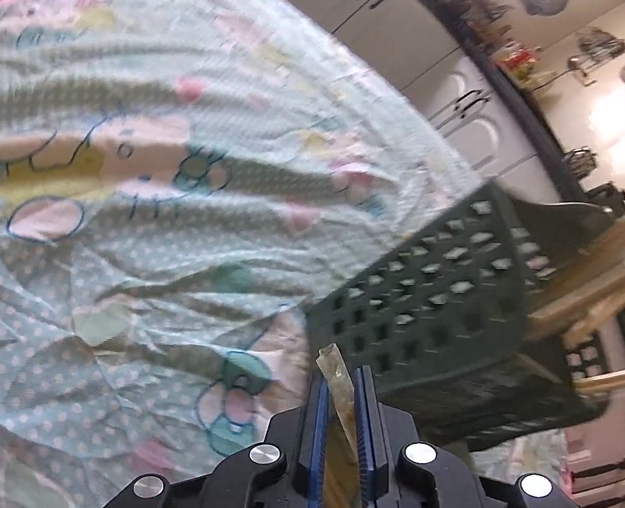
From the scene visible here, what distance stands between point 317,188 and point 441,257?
0.442 ft

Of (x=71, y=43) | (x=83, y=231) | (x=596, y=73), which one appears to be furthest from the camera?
(x=596, y=73)

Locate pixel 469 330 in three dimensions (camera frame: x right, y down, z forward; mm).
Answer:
(53, 25, 117)

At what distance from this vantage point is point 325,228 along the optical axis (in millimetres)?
246

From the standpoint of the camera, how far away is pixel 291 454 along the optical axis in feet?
0.253

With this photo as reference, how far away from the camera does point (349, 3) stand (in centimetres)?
124.9

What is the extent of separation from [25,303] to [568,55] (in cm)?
233.2

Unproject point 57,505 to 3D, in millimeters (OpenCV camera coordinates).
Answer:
(-88, 79, 81)

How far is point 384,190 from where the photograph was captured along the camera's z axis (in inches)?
13.05

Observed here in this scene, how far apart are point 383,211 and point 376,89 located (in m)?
0.258

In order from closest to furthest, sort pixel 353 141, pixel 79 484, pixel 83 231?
pixel 79 484 < pixel 83 231 < pixel 353 141

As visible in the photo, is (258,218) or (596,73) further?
(596,73)

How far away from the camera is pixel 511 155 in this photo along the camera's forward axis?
88.7 centimetres

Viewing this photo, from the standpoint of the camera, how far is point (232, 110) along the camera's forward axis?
0.243 metres

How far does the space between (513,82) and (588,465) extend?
46.18 inches

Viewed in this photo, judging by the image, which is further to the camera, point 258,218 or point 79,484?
point 258,218

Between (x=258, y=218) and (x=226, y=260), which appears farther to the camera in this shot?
(x=258, y=218)

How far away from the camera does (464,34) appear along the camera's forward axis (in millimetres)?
1305

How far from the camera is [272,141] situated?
25.8cm

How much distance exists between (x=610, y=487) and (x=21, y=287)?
72.8 centimetres

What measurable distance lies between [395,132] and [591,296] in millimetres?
383

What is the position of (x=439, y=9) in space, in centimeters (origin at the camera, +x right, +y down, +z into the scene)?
(49.8, -102.8, 124.0)

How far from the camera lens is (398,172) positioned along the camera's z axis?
37.3 centimetres
